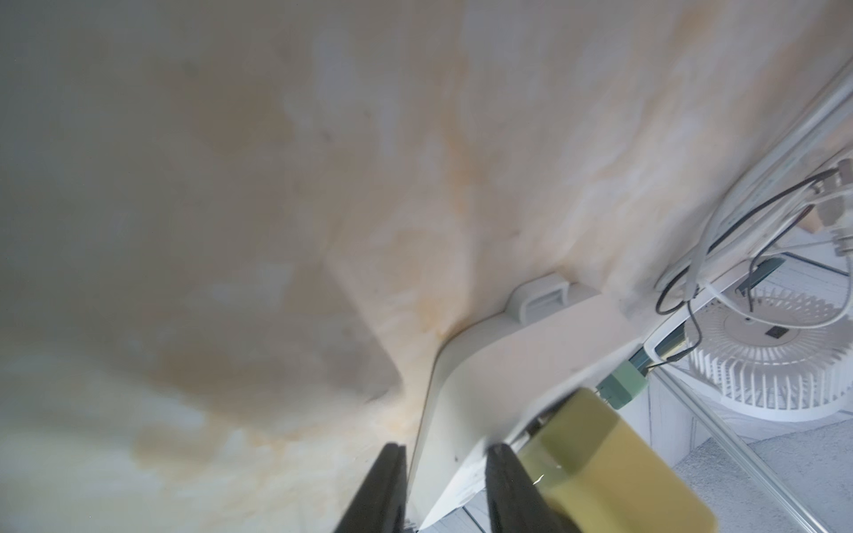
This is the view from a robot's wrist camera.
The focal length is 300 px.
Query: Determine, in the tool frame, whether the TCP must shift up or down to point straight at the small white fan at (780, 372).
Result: It's down in the gripper's frame.
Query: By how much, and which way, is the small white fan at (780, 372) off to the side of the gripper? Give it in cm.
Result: That's 33.5 cm to the right.
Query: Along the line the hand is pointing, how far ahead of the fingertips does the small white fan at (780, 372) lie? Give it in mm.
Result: 153 mm in the pointing direction.
